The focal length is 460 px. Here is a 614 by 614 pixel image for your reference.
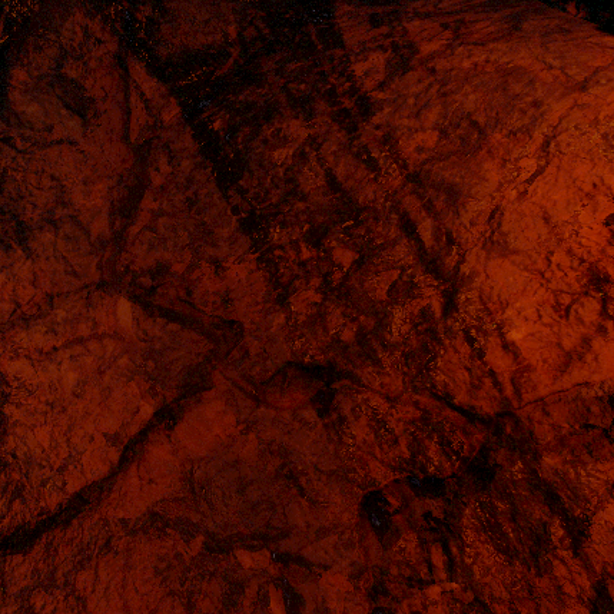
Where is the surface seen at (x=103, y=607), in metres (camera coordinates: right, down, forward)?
(-0.73, 1.07, 1.58)

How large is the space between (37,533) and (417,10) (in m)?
2.85

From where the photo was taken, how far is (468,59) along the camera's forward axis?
1.82 metres

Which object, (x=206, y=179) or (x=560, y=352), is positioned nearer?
(x=560, y=352)

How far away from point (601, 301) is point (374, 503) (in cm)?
87

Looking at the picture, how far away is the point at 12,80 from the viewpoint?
2.31 metres

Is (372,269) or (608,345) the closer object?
(608,345)

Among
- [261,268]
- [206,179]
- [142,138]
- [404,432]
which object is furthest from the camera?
[142,138]

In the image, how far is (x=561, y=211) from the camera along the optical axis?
1.45 meters

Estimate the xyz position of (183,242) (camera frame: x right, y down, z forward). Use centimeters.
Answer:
(-54, -28, 194)

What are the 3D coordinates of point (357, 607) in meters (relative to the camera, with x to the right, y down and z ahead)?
(0.14, 0.89, 1.38)

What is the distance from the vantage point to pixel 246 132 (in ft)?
6.43

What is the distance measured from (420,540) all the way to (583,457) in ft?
1.63

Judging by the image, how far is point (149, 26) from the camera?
2.12 m

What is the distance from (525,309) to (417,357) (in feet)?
1.11

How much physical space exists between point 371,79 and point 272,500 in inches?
66.6

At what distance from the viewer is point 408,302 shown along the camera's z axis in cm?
157

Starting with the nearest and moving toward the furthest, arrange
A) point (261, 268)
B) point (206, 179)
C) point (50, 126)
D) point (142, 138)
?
1. point (261, 268)
2. point (206, 179)
3. point (142, 138)
4. point (50, 126)

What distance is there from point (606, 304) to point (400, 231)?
2.14ft

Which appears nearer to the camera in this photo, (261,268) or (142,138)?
(261,268)

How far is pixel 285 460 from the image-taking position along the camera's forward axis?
5.07 feet

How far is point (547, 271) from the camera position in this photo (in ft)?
4.64

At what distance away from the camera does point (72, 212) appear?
89.1 inches
